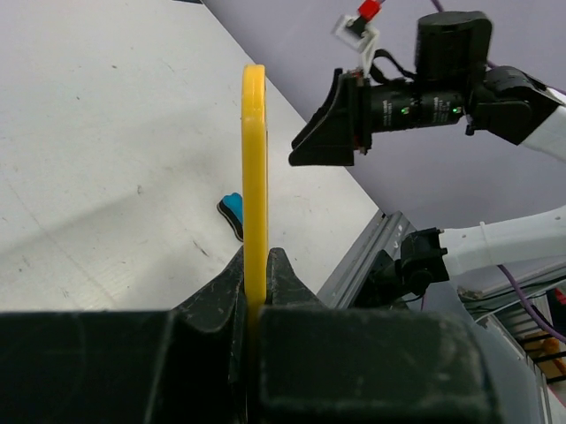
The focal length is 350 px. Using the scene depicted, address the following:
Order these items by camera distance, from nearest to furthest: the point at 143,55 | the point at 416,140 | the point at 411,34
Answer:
the point at 143,55
the point at 411,34
the point at 416,140

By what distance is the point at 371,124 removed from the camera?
15.83 inches

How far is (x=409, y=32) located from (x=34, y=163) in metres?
0.713

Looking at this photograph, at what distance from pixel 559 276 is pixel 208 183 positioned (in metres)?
0.750

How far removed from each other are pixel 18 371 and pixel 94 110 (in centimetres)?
52.3

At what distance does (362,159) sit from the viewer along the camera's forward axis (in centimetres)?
85.6

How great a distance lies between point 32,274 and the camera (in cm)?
32.8

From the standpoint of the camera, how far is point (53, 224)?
36.4cm

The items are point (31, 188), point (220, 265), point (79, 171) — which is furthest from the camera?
point (220, 265)

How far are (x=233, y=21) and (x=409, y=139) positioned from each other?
1.746 ft

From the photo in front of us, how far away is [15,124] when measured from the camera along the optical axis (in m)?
0.396

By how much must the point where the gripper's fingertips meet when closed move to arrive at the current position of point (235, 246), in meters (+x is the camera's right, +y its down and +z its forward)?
(-0.053, 0.028, 0.353)

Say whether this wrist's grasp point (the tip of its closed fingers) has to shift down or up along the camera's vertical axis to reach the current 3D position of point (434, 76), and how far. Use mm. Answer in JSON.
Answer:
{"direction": "up", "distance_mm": 165}

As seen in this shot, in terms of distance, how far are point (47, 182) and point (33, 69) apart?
17.9 centimetres

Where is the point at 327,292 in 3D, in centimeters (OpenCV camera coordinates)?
(8.4, 12.7, 56.8)

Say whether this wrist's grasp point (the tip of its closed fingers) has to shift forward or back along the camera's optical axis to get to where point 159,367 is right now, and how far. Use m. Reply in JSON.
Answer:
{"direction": "back", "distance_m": 0.113}

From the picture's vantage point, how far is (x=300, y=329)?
0.033m

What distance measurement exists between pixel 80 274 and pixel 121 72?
1.139 feet

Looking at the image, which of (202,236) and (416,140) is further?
(416,140)

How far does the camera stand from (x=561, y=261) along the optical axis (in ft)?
2.388

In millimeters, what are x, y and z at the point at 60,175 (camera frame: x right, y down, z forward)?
(-249, -46, 397)

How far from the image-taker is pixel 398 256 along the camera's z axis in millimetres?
765

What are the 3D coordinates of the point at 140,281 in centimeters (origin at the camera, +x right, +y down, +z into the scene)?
(-15.3, 7.4, 38.9)

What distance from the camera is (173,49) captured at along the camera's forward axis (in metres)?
0.668

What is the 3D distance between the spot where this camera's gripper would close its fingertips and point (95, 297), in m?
0.279

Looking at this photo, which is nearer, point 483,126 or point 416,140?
point 483,126

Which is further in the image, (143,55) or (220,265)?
(143,55)
